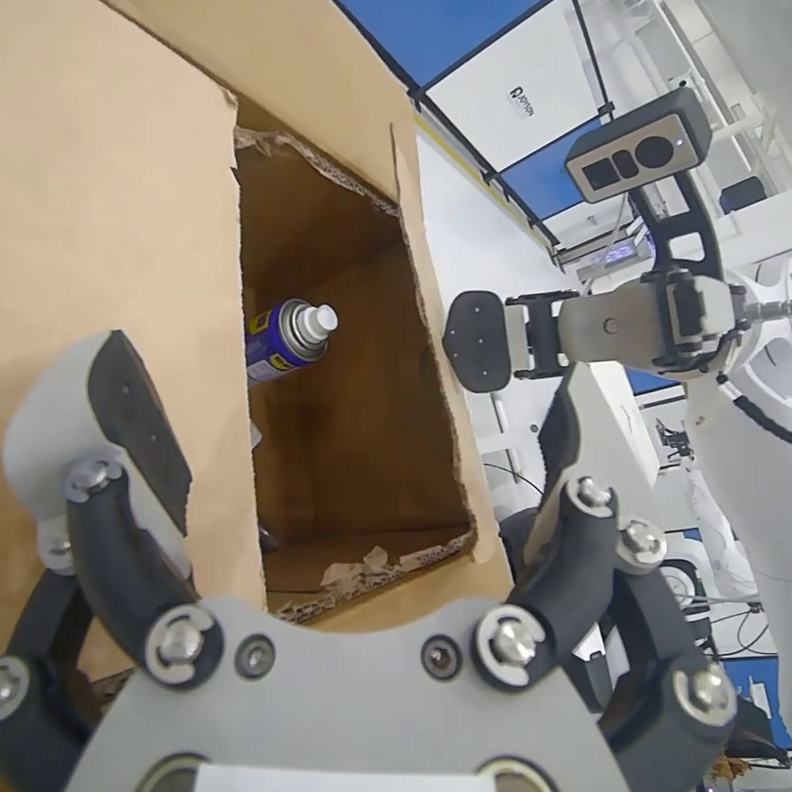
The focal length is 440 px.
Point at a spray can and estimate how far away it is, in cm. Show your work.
Position in the image: (287, 338)
Endpoints: (273, 307), (301, 367)
Size in the image = sqrt((301 - 273)**2 + (367 - 307)**2) = 66 px
True size ~ 4.4 cm
Depth = focal length * true size / size in the image = 440 * 4.4 / 66 = 29.3 cm
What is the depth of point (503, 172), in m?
3.96
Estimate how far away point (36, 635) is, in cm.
6.9
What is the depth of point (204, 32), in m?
0.20
